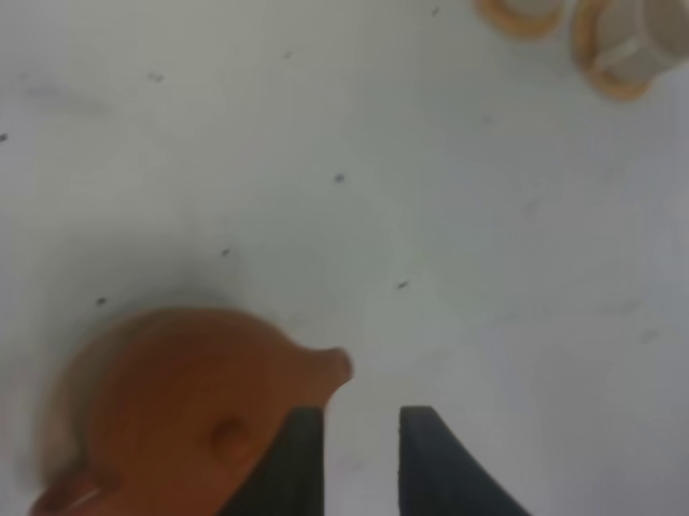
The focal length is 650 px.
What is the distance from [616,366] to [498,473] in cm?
9.9

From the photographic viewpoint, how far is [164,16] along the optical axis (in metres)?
0.290

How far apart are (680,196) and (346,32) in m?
0.240

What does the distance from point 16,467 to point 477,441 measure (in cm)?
21.5

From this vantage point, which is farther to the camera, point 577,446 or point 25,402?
point 577,446

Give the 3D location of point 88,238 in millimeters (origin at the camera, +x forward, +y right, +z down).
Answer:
(270, -104, -7)

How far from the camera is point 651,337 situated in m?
0.397

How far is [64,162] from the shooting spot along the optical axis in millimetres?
268

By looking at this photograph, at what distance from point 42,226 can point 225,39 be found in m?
0.116

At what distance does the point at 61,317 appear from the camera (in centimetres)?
26.5

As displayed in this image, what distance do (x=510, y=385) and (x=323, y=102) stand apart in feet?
0.585

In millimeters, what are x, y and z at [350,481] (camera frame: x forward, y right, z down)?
(313, 3, 108)

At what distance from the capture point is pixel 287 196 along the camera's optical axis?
1.009 ft

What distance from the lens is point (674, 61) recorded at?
367 millimetres

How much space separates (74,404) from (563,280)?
261 millimetres

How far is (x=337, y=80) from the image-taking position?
32.3cm

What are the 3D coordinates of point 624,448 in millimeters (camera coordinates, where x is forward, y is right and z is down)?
(382, 162, 112)

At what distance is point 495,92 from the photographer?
362 millimetres

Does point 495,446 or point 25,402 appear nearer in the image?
point 25,402

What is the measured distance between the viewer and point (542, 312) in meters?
0.365
